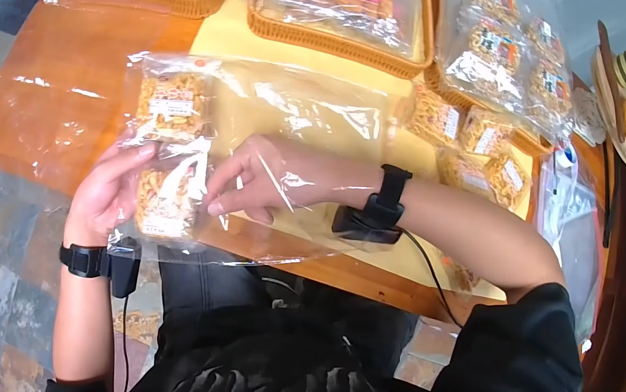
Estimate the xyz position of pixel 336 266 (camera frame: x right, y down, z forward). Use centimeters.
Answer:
(3.0, 8.5, 40.5)

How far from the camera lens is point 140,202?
0.314m

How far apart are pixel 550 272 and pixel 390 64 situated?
31.0cm

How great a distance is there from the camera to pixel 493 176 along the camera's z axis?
441mm

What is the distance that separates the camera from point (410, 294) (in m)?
0.417

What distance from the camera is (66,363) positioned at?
293 millimetres

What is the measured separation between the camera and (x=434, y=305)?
1.380ft

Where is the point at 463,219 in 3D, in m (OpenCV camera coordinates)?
(0.143, 0.018, 0.298)

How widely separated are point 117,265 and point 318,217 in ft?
0.750

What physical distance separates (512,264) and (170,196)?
0.344 meters

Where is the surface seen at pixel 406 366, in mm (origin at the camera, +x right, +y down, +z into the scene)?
(384, 625, 1144)

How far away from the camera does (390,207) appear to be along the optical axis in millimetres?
302

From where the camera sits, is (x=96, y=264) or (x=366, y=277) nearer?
(x=96, y=264)

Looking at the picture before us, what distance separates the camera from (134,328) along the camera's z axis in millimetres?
949

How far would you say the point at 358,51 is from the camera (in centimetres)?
40.3

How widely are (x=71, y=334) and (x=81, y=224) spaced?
13.7cm

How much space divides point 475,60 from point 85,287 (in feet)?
1.741

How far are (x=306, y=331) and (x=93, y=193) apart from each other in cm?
34.3

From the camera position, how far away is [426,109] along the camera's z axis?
1.391ft

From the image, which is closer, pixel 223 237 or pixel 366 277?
pixel 223 237
